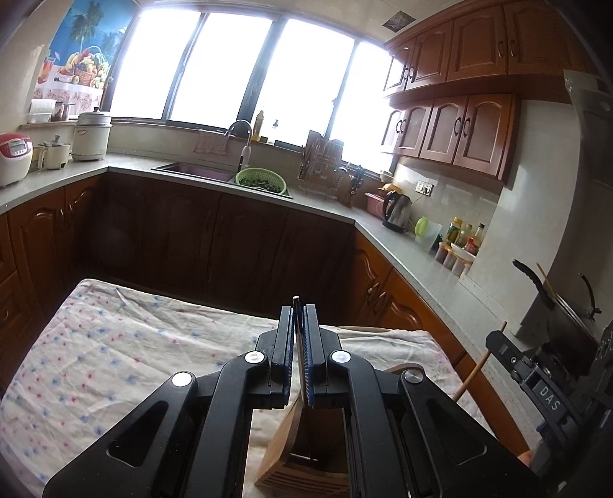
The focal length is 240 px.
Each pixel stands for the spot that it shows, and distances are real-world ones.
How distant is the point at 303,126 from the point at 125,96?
163.8 cm

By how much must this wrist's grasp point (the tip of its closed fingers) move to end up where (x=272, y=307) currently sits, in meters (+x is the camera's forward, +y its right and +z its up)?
(1.314, -0.139, -0.314)

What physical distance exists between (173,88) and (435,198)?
7.092 ft

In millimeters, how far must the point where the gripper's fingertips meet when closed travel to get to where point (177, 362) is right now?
247

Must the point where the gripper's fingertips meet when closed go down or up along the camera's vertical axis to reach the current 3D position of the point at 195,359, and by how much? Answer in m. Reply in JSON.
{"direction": "down", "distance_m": 0.119}

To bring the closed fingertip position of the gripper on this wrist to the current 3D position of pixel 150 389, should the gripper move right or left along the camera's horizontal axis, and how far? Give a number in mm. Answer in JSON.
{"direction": "left", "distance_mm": 181}

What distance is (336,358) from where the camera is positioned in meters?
0.08

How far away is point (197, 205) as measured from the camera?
3.683ft

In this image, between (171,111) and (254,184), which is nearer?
(254,184)

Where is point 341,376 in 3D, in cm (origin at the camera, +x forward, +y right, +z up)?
(7.6, 1.7, -4.5)

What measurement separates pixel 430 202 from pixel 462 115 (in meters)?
0.69

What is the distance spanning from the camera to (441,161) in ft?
3.19

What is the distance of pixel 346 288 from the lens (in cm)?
118.7

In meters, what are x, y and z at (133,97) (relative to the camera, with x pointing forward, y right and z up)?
(1.354, -1.398, 1.327)

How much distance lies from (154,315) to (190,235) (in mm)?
939

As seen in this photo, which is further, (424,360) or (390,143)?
(390,143)

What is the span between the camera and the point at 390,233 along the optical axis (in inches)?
47.95

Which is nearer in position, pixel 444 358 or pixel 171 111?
pixel 444 358

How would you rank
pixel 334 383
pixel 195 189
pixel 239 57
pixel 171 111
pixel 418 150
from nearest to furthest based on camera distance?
pixel 334 383, pixel 195 189, pixel 418 150, pixel 239 57, pixel 171 111

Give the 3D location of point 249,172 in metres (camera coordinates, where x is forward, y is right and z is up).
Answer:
(1.397, -0.282, 0.492)

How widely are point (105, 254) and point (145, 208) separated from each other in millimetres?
458

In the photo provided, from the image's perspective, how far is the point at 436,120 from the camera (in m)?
1.01

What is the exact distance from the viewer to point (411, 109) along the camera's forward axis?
4.116 feet

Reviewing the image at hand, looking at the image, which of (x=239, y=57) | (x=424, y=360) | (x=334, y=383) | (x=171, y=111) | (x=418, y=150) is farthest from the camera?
(x=171, y=111)

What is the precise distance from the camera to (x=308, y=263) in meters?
1.33

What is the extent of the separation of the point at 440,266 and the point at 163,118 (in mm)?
2164

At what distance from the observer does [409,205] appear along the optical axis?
1318 mm
